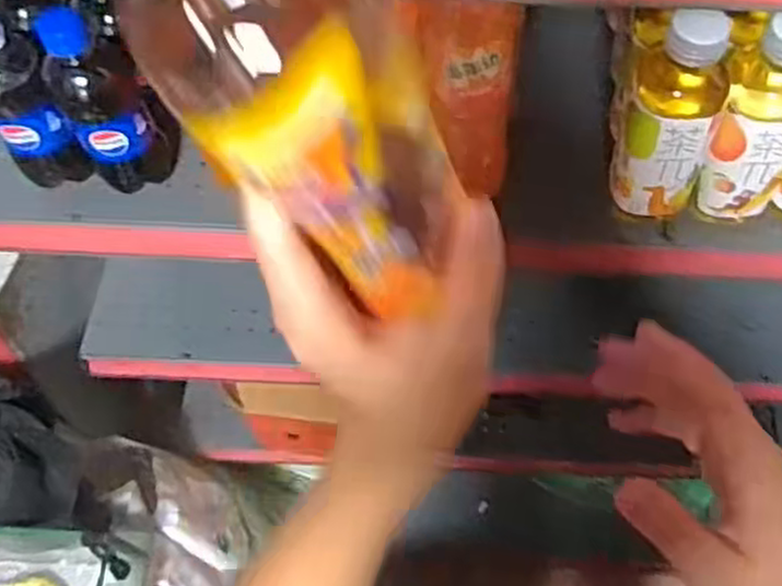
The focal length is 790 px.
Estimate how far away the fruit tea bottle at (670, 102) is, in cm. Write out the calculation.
Edge pixels: (692, 9), (640, 218)
Physical size ≈ 15.7 cm
Size in pixels = √((692 - 640)² + (218 - 9)²) = 215 px
Distance = focal length · physical size / size in pixels = 790 · 15.7 / 215 = 57.7 cm
